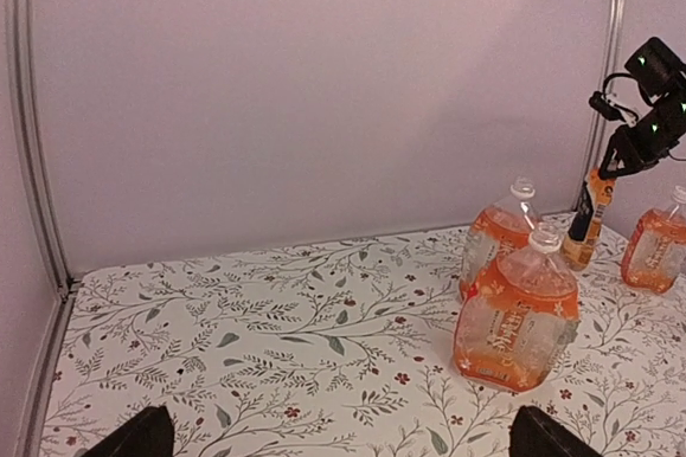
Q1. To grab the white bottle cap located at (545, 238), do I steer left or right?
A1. right

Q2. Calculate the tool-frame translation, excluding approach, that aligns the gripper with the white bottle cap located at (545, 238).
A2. 18.8 centimeters right, 6.5 centimeters down

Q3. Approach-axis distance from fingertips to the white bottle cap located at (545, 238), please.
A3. about 24.2 centimeters

